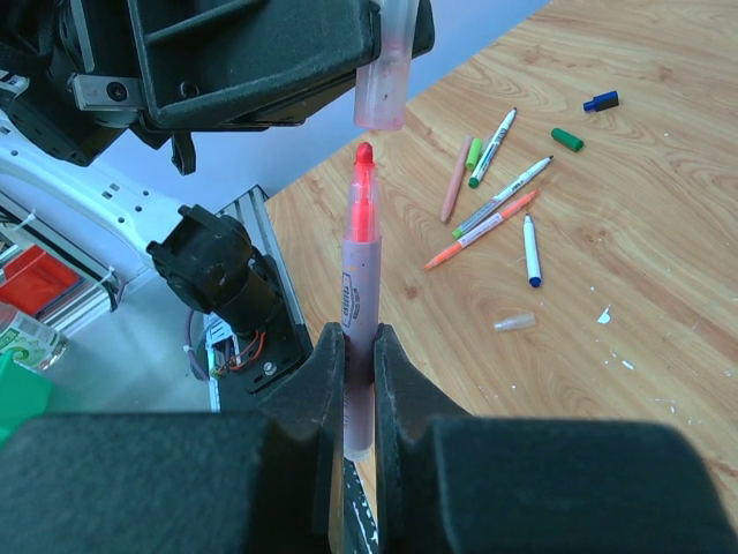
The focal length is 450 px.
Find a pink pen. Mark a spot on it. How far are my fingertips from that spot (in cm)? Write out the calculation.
Where the fingertips would meet: at (346, 333), depth ≈ 14.9 cm
Pink pen: at (362, 239), depth ≈ 12.0 cm
Forward = object depth − fingertip depth = 12.0 − 14.9 = -2.9 cm
Right of the fingertips ≈ 0.6 cm
Down from the fingertips ≈ -2.9 cm
Total distance = √(forward² + right² + down²) = √((-2.9)² + 0.6² + (-2.9)²) = 4.1 cm
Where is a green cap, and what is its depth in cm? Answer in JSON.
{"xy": [562, 137], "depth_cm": 46.8}
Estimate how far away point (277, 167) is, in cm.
75.0
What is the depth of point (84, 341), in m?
0.710
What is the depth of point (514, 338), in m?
0.361
